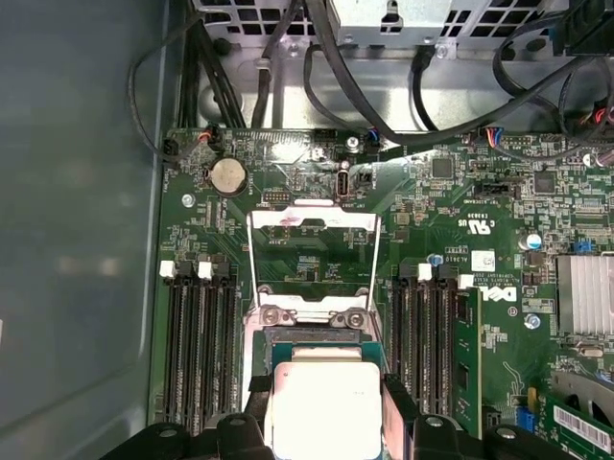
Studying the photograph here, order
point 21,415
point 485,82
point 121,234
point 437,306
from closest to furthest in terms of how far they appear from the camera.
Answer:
point 21,415 < point 121,234 < point 437,306 < point 485,82

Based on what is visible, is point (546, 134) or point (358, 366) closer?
point (358, 366)

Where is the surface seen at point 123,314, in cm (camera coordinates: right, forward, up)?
(-9.0, 18.8, -4.0)

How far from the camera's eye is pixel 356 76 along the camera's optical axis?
0.24m

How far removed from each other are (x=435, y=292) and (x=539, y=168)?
9.5 centimetres

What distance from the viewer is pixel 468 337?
0.612 ft

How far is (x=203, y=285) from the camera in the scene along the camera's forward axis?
0.21 metres

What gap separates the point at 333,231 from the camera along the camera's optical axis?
0.22 metres

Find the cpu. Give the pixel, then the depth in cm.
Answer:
(325, 405), 14.7 cm

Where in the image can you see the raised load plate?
(314, 223)

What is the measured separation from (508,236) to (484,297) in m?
0.04

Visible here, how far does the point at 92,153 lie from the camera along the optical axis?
6.31 inches

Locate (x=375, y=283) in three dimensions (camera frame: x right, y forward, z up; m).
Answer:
(0.039, 0.213, -0.028)

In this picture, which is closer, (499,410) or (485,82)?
(499,410)

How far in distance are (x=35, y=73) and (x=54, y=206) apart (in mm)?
46

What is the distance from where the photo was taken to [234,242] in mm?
218

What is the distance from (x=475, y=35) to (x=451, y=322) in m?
0.17

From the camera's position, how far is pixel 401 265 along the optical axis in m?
0.21

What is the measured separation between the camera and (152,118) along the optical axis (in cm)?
21.3
